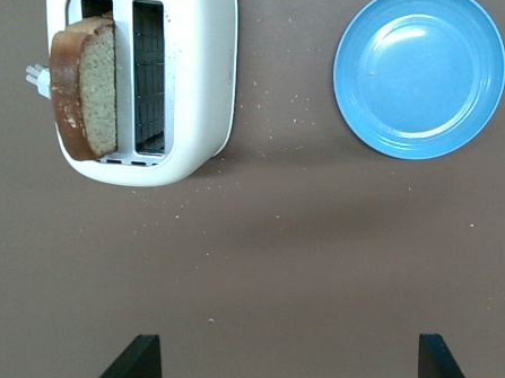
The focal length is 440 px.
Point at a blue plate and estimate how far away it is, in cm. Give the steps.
Position in the image: (419, 72)
Edge pixels: (357, 134), (483, 8)
Apparent size = sqrt((483 - 357)^2 + (134 - 8)^2) = 178 px
Actual size ≈ 19.8 cm
Depth = focal length * actual size / apparent size = 440 * 19.8 / 178 = 48.9 cm
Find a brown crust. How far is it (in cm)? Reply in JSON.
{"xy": [70, 43], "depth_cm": 30.5}
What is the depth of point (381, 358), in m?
0.63
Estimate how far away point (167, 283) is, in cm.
59.8
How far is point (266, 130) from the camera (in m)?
0.54
